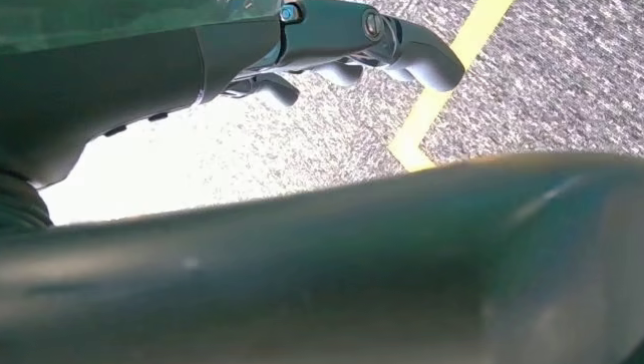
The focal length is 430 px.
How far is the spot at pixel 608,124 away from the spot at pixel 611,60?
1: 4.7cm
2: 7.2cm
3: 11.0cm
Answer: 2
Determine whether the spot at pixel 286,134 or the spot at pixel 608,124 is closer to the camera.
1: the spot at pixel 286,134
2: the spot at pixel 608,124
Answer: 2
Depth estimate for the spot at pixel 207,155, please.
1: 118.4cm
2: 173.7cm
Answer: 1
